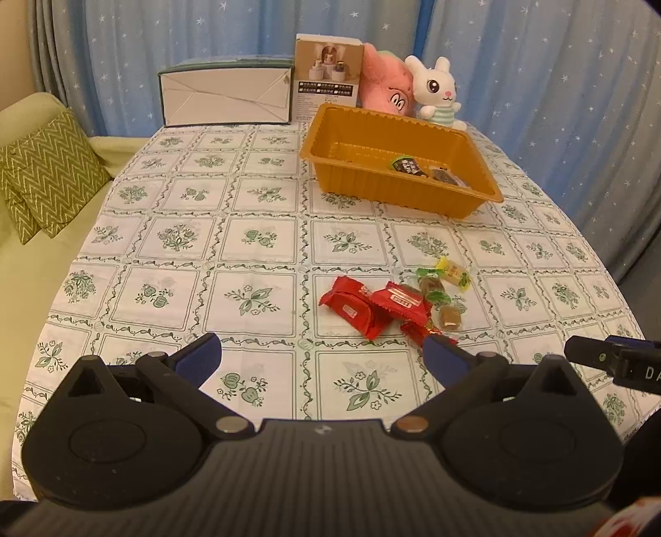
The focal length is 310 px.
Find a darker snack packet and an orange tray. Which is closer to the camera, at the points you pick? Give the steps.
Darker snack packet: at (347, 297), depth: about 26.2 cm
Orange tray: at (352, 146), depth: about 50.8 cm
Compare the depths: 26.2 < 50.8
Closer: darker snack packet
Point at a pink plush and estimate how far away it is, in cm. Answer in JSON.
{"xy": [386, 81], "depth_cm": 55.0}
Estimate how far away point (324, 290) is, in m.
0.298
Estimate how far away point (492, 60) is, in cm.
64.8
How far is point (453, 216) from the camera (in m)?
0.402
